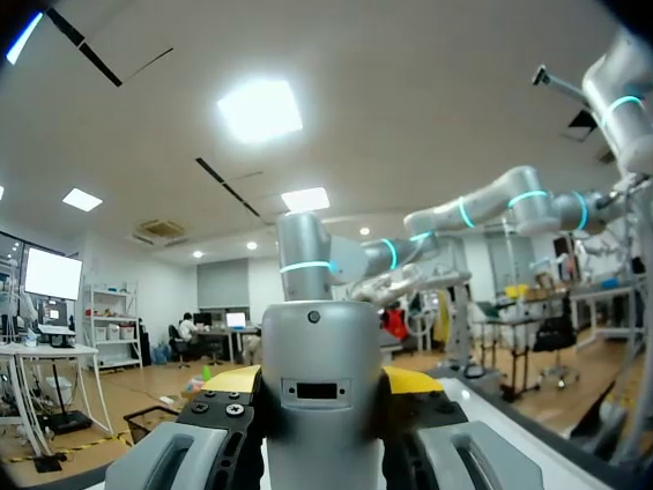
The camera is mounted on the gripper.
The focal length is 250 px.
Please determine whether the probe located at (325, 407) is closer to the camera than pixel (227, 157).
yes
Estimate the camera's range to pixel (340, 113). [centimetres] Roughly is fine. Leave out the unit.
200
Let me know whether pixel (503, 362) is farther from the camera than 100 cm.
yes
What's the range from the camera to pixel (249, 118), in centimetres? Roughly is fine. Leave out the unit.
180
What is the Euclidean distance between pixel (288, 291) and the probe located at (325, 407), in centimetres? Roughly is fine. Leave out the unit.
40
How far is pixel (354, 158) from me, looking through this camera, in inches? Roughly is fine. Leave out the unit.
106
